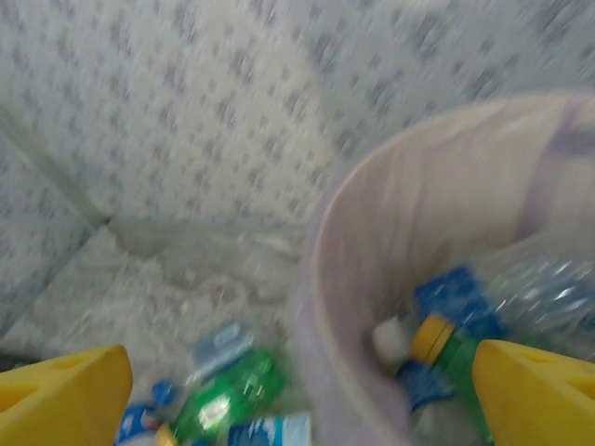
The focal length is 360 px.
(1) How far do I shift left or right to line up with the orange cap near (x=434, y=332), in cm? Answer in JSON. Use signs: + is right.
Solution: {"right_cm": 8.5}
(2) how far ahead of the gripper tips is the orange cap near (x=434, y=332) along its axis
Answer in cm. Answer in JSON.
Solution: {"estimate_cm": 10.8}
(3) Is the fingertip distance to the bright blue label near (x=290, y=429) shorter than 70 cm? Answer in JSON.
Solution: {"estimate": true}
